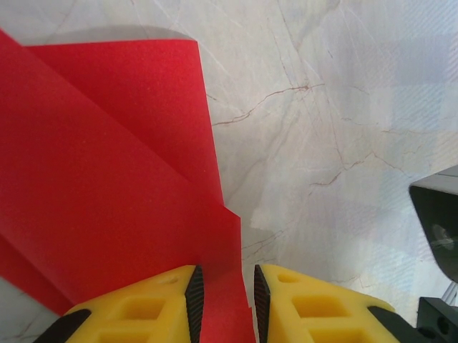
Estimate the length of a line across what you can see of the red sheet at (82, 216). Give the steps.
Actual size ≈ 3.7 cm
Endpoints: (35, 266), (149, 148)
Apparent size = sqrt((149 - 35)^2 + (266 - 148)^2) = 164 px
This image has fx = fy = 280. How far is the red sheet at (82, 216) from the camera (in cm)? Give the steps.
Distance from the camera = focal length * actual size / apparent size = 280 * 3.7 / 164 = 6.3 cm
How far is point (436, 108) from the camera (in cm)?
25.2
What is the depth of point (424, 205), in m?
0.105
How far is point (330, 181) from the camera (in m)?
0.145
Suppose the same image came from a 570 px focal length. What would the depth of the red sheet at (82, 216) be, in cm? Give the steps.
Distance from the camera = focal length * actual size / apparent size = 570 * 3.7 / 164 = 12.9 cm
